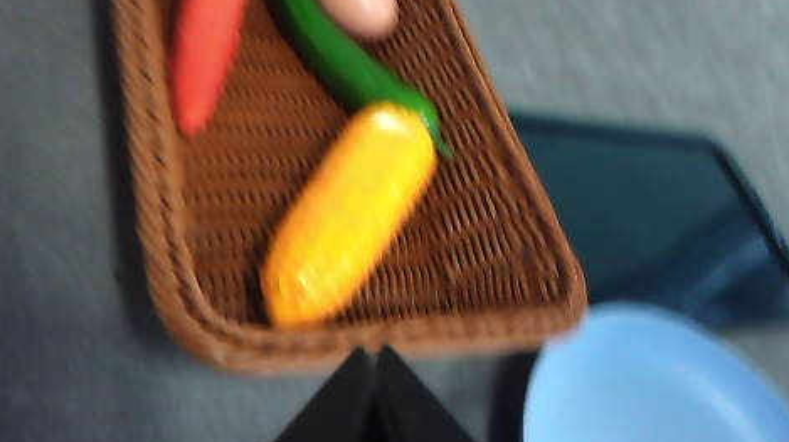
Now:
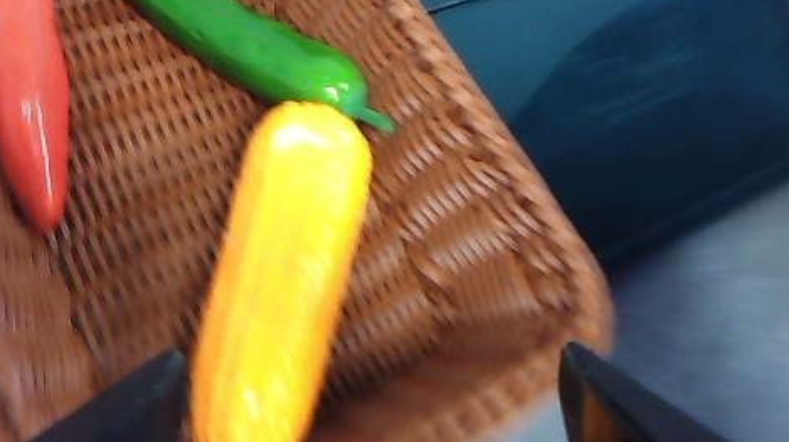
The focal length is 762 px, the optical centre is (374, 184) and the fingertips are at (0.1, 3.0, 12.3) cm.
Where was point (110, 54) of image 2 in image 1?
[257, 53]
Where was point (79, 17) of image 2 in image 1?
[247, 24]
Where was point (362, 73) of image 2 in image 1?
[439, 112]
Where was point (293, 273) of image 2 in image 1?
[369, 198]
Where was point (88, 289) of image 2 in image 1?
[199, 186]
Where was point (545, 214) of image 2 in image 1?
[553, 233]
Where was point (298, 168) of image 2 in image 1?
[387, 140]
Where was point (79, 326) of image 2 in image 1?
[188, 204]
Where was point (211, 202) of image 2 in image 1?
[300, 165]
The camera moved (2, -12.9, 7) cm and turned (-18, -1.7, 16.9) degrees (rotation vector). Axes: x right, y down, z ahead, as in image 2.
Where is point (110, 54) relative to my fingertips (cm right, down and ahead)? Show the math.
Match in image 1: (257, 53)
Lens distortion: small
Without the rotation = (257, 53) rotated by (18, 1.7, -16.9) degrees = (195, -169)
Disparity in y = -169 − 54 = -223 px
Pixels from centre = -169 − 184 = -353 px
Depth = (focal length × move down − pixels from centre × move ahead) ÷ disparity = (762 × (-12.9) − (-353) × 7) ÷ (-223) = (-9829.8 − (-2471)) ÷ (-223) = -7358.8 ÷ (-223) = 33.0 cm
Right of the camera = (x − centre x) × depth ÷ focal length = (110 − 374) × 33.0 ÷ 762 = -11.4 cm
Down from the camera = (y − centre y) × depth ÷ focal length = (54 − 184) × 33.0 ÷ 762 = -5.6 cm
From the fingertips = (right, down, depth) − fingertips = (-11.4, -5.6, 33.0) − (0.1, 3.0, 12.3) = (-11.5, -8.6, 20.7) cm
Is that point where the fingertips would close? no
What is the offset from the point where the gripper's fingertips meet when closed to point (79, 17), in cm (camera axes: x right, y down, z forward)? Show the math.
Match in image 1: (247, 24)
Lens distortion: small
Without the rotation = (247, 24) rotated by (18, 1.7, -16.9) degrees = (173, -199)
Disparity in y = -199 − 17 = -216 px
Pixels from centre = -199 − 184 = -383 px
Depth = (focal length × move down − pixels from centre × move ahead) ÷ disparity = (762 × (-12.9) − (-383) × 7) ÷ (-216) = (-9829.8 − (-2681)) ÷ (-216) = -7148.8 ÷ (-216) = 33.1 cm
Right of the camera = (x − centre x) × depth ÷ focal length = (79 − 374) × 33.1 ÷ 762 = -12.8 cm
Down from the camera = (y − centre y) × depth ÷ focal length = (17 − 184) × 33.1 ÷ 762 = -7.3 cm
From the fingertips = (right, down, depth) − fingertips = (-12.8, -7.3, 33.1) − (0.1, 3.0, 12.3) = (-12.9, -10.3, 20.8) cm
Is that point where the fingertips would close? no
